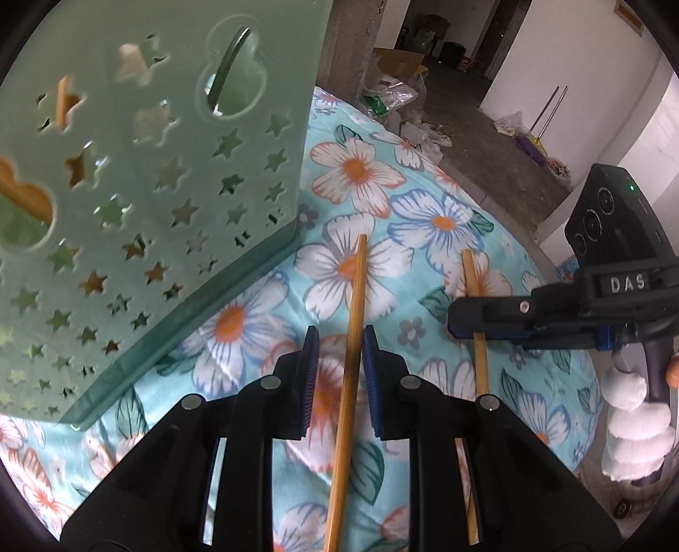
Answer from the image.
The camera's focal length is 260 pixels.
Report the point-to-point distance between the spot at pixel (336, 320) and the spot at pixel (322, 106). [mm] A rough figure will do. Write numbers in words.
One hundred ninety-eight millimetres.
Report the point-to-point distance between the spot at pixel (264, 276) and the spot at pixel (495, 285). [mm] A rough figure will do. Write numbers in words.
One hundred forty-nine millimetres.
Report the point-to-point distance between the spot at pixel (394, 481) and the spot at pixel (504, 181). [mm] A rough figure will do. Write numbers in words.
One thousand five hundred ninety-eight millimetres.
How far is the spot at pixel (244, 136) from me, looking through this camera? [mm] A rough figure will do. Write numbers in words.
Sixty-six millimetres.
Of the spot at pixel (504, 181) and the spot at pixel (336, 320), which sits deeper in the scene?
The spot at pixel (504, 181).
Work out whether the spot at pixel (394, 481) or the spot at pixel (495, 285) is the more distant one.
The spot at pixel (495, 285).
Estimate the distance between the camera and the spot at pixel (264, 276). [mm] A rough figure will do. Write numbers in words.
One hundred twenty-nine millimetres.
